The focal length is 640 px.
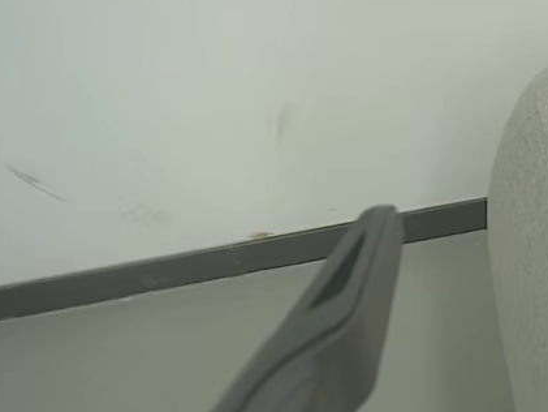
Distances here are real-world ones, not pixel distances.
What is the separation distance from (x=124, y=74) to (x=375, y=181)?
25.6cm

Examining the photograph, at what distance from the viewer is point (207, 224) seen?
2.511 ft

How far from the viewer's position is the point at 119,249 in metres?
0.800

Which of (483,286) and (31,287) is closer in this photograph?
(483,286)

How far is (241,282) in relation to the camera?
0.795 meters

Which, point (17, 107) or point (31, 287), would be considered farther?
point (31, 287)

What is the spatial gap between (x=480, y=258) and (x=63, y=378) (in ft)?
1.480

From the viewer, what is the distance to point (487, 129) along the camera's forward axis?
642mm

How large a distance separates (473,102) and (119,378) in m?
0.456

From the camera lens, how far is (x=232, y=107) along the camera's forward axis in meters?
0.667

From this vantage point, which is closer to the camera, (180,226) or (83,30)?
(83,30)

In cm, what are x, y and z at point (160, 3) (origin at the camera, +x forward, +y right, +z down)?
(61.2, -9.2, -17.4)

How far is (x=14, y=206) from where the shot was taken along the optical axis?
774 mm

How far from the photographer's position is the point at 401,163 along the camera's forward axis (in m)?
0.685

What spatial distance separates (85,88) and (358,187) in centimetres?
27.0

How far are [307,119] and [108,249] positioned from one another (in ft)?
0.916

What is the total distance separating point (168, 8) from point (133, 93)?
0.313ft

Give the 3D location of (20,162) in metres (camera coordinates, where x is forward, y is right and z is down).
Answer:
(0.738, -0.236, -0.043)

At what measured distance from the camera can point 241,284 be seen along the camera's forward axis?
2.597 ft

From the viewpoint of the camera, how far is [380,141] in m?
0.671

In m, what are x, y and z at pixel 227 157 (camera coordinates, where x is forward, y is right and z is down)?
(0.705, -0.043, -0.049)
